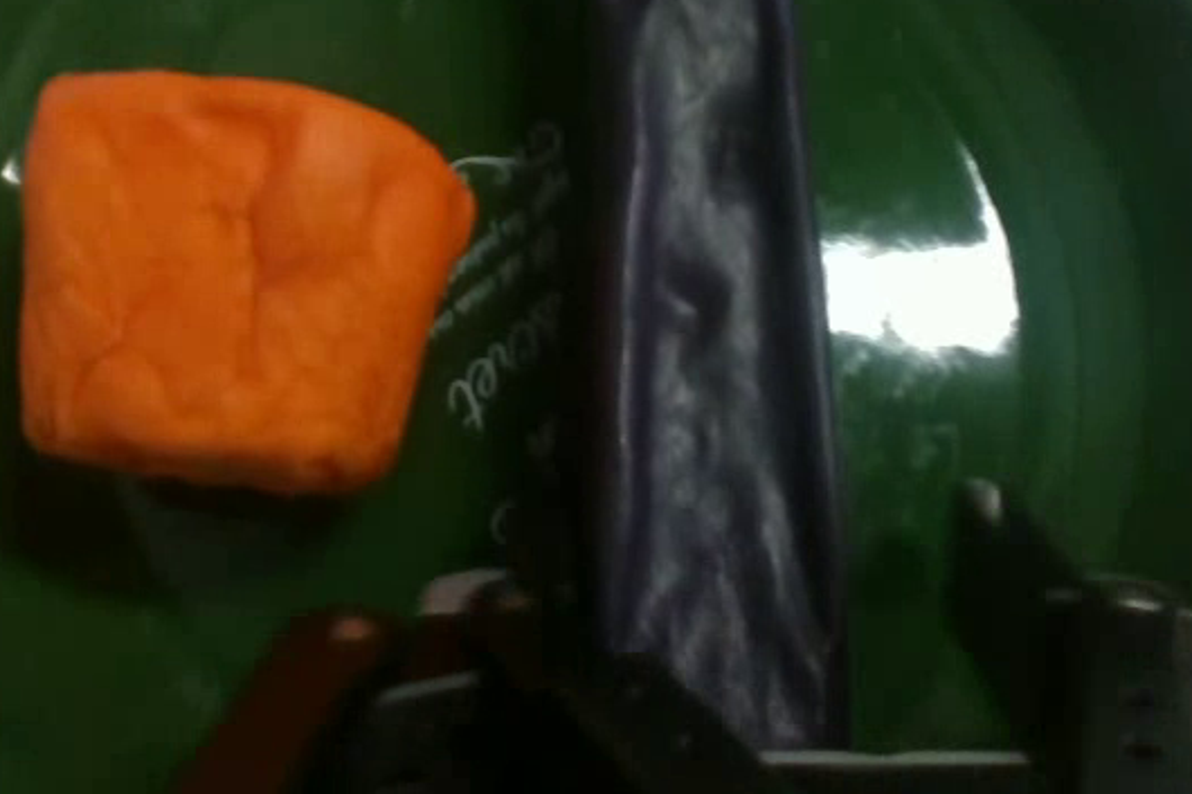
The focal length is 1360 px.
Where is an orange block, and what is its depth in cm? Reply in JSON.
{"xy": [228, 282], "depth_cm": 17.3}
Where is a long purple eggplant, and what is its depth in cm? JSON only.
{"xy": [698, 268], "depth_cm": 17.7}
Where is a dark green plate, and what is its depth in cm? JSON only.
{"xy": [1037, 23], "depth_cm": 22.6}
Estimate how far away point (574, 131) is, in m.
0.226
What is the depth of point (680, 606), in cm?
16.5
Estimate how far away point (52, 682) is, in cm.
19.7
